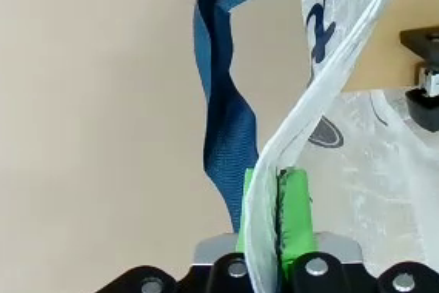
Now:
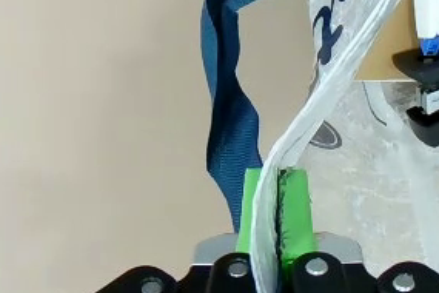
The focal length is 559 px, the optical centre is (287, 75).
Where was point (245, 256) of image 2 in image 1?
[243, 256]
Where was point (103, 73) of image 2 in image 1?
[102, 72]
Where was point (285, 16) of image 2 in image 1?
[283, 15]
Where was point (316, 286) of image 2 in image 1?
on the gripper
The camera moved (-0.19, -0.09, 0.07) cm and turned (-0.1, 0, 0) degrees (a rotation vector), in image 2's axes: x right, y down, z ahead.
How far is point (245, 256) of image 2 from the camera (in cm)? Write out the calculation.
Match in image 1: (243, 256)
Lens distortion: too large to triangulate
Estimated depth ≈ 11.2 cm
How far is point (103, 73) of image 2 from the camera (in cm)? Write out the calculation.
Match in image 1: (102, 72)
Lens distortion: too large to triangulate
Estimated depth ≈ 37.5 cm
